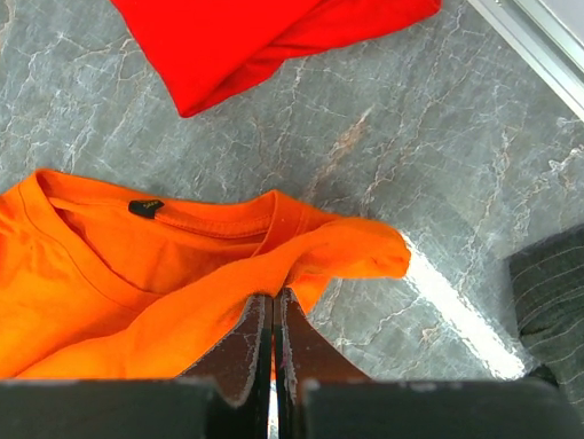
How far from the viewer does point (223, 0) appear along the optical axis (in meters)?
0.264

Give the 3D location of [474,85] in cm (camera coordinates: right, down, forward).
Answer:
(11.0, -8.1, 27.4)

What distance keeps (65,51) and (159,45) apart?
0.085m

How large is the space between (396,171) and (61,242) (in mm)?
228

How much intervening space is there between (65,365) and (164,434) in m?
0.281

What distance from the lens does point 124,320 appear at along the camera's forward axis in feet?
0.975

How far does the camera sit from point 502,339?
10.83 inches

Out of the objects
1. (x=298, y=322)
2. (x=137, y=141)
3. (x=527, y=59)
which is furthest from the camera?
(x=137, y=141)

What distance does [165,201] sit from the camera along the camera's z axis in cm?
29.8

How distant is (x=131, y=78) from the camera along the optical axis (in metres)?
0.304

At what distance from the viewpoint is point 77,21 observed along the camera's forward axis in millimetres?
308

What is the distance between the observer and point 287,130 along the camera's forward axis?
29.0 cm

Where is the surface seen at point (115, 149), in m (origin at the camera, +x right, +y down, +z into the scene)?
(-0.122, -0.048, 0.307)

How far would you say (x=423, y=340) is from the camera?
28.2 cm

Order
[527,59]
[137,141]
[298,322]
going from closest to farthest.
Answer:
[298,322], [527,59], [137,141]

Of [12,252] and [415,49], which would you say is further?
[12,252]

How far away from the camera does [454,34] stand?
275mm

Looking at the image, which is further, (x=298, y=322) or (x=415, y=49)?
(x=415, y=49)

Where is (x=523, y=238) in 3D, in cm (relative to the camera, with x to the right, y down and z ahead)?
(14.0, 1.2, 27.2)

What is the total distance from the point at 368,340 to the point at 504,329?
83 millimetres

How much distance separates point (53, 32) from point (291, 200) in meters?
0.210

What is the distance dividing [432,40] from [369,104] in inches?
2.09

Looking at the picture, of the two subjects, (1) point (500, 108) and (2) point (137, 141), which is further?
(2) point (137, 141)
